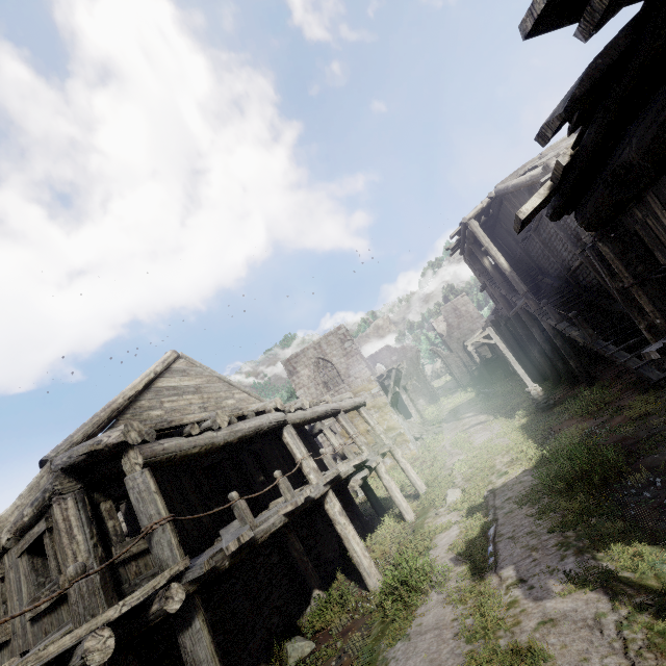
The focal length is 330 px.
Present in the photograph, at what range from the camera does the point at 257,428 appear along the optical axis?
28.6 ft

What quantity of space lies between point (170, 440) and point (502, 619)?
622 centimetres

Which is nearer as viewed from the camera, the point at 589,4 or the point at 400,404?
the point at 589,4

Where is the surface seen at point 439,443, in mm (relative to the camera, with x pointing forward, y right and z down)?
(21922, 7022, 7296)

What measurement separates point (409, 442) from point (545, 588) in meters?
19.7

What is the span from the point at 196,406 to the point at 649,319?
13369 millimetres

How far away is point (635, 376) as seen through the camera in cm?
1288

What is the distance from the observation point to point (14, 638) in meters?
6.74

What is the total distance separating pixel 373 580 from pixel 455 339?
140ft

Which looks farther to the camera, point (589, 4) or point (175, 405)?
point (175, 405)

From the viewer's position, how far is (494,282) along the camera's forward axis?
69.5ft

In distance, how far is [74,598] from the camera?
4047mm

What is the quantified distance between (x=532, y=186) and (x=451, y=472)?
13338 millimetres

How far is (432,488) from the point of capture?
13867mm

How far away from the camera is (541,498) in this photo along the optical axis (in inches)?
297

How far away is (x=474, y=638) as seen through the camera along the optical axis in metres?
4.62

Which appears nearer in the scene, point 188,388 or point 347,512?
point 188,388

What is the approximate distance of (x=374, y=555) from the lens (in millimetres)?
10141

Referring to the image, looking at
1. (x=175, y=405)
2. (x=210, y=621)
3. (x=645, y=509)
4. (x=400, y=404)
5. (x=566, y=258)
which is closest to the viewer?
(x=645, y=509)

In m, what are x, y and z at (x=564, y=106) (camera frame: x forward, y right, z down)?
(2.80, 1.94, -1.90)

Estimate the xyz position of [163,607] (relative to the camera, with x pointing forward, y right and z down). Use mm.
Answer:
(4363, -2216, 3593)

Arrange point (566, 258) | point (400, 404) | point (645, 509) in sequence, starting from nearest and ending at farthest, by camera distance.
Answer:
point (645, 509)
point (566, 258)
point (400, 404)

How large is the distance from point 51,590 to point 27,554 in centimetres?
125
